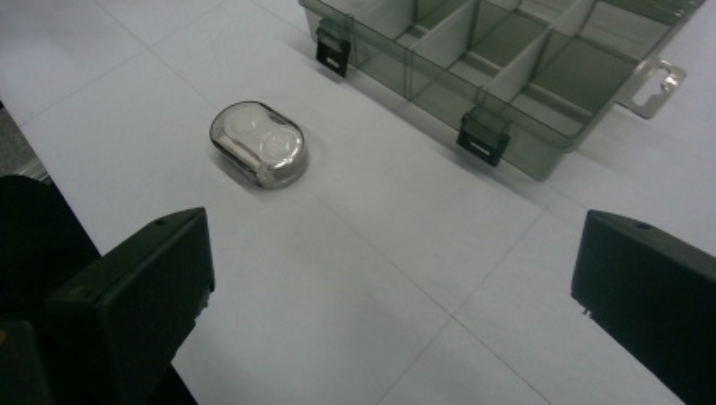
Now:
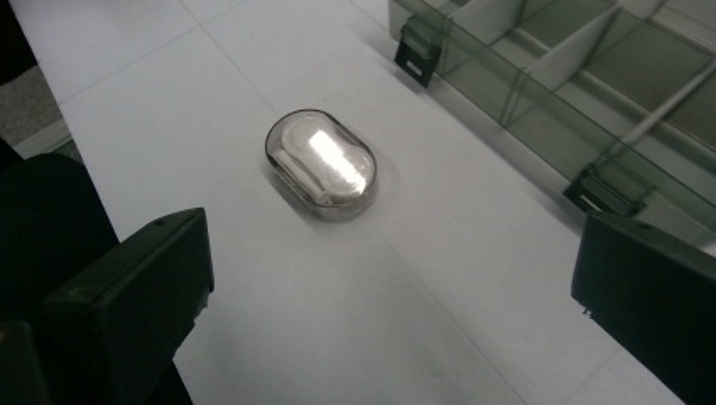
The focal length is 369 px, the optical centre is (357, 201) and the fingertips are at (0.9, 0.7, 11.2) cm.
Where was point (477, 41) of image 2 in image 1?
[376, 33]
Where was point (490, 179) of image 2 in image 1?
[401, 141]
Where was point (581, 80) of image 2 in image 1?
[468, 58]
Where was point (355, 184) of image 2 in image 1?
[287, 154]
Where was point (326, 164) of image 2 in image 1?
[262, 142]
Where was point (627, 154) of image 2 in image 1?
[488, 99]
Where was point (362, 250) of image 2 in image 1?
[299, 208]
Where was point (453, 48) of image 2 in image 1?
[359, 41]
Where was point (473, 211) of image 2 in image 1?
[389, 167]
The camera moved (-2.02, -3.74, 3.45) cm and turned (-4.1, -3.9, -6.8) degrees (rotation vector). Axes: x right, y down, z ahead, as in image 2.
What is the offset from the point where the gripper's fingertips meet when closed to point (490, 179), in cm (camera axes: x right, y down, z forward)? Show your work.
Match in image 1: (401, 141)
Lens distortion: small
Without the rotation = (401, 141) rotated by (4.1, 3.9, 6.8) degrees = (436, 120)
Disparity in y = 120 - 179 = -59 px
Pixels from centre = 120 - 201 = -81 px
Depth = (focal length × move down - pixels from centre × move ahead) / disparity = (369 × (-3.74) - (-81) × 3.45) / (-59) = (-1380.06 - (-279.45)) / (-59) = -1100.61 / (-59) = 18.7 cm
Right of the camera = (x - centre x) × depth / focal length = (490 - 357) × 18.7 / 369 = 6.7 cm
Down from the camera = (y - centre y) × depth / focal length = (179 - 201) × 18.7 / 369 = -1.1 cm
From the fingertips = (right, down, depth) - fingertips = (6.7, -1.1, 18.7) - (0.9, 0.7, 11.2) = (5.8, -1.8, 7.5) cm
If I closed now, would that point be between the fingertips? no
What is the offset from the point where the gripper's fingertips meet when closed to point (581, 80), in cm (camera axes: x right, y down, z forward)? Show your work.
Match in image 1: (468, 58)
Lens distortion: small
Without the rotation = (468, 58) rotated by (4.1, 3.9, 6.8) degrees = (519, 39)
Disparity in x = 519 - 581 = -62 px
Pixels from centre = 519 - 357 = 162 px
Depth = (focal length × move right - pixels from centre × move ahead) / disparity = (369 × (-2.02) - 162 × 3.45) / (-62) = (-745.38 - 558.9) / (-62) = -1304.28 / (-62) = 21.0 cm
Right of the camera ≈ 12.9 cm
Down from the camera ≈ -7.0 cm
From the fingertips = (right, down, depth) - fingertips = (12.9, -7.0, 21.0) - (0.9, 0.7, 11.2) = (12.0, -7.7, 9.8) cm
If I closed now, would that point be between the fingertips? no
